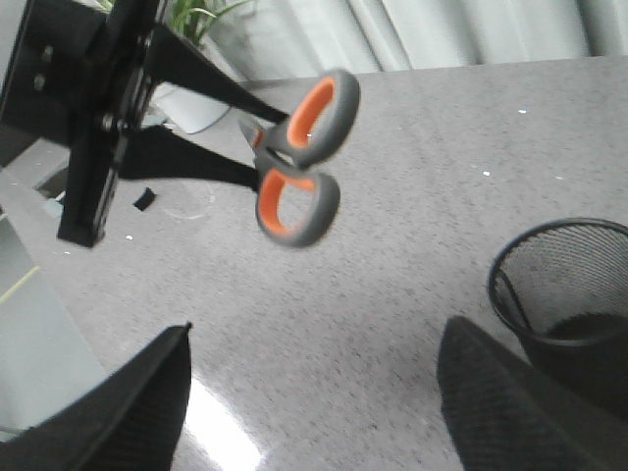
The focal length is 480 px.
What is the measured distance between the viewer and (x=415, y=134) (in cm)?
64.0

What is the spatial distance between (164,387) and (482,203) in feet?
1.45

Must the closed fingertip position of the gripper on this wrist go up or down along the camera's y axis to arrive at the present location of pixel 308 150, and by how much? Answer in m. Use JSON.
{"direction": "up", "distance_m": 0.063}

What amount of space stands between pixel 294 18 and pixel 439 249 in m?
0.58

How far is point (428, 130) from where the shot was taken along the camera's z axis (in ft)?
2.06

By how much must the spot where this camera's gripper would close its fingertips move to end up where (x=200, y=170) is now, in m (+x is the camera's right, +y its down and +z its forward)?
(-0.059, -0.059, 0.124)

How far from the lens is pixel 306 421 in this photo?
0.41 m

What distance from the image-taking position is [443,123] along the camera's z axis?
0.62 metres

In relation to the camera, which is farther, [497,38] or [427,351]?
[497,38]

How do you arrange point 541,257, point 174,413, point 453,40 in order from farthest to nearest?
point 453,40 → point 541,257 → point 174,413

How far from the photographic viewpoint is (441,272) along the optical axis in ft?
1.47

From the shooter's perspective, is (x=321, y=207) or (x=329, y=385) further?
(x=329, y=385)

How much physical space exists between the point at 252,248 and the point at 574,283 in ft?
1.35

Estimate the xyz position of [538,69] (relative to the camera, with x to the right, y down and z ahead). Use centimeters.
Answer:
(27.3, -19.3, 60.0)

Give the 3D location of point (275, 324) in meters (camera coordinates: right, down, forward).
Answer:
(-0.045, 0.106, 0.513)

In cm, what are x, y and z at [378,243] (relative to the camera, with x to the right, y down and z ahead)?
(6.6, 2.0, 52.2)

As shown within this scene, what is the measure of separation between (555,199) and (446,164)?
0.14m

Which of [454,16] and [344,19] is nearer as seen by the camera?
[454,16]

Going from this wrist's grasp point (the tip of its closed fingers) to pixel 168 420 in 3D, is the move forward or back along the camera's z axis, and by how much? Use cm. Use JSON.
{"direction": "back", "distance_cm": 2.3}

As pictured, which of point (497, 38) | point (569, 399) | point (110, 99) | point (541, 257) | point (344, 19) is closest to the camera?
point (569, 399)

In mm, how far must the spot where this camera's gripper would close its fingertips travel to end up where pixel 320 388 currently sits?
327

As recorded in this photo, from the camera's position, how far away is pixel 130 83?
22.7cm

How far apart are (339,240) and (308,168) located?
1.171 feet

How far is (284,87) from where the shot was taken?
1.03 meters

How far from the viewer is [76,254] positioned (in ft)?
3.15

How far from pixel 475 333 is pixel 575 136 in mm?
458

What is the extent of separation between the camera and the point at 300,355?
464 mm
